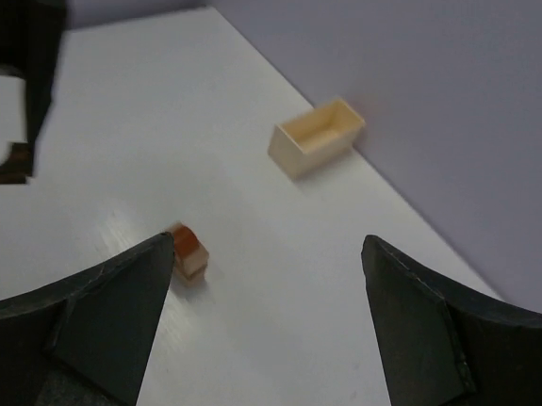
> what is distance of the surface at 31,229 to the camera
about 20.2 in
> Is the surface at 524,155 nearer to the point the photo was taken from than the surface at 114,163? Reply YES or NO.
YES
> The surface at 405,390 closer than 6 in to the lens? Reply YES or NO.
YES
> Which one is closer to the lens, the surface at 139,67 or the surface at 203,198, in this image?
the surface at 203,198
> The surface at 340,71 is how far from the camera?
about 27.4 in
> How much distance lies between the surface at 340,71 and the surface at 139,67, point to point?
about 15.6 in
